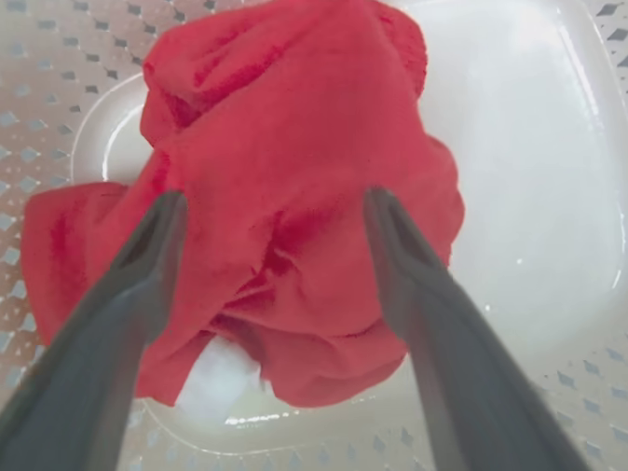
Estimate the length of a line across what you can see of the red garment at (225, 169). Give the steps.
True size ≈ 13.4 cm
Edge pixels: (189, 23), (284, 400)
Size in pixels = sqrt((284 - 189)^2 + (400 - 23)^2) = 389 px
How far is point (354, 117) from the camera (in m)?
0.14
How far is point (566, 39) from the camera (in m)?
0.22
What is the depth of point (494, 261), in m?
0.23
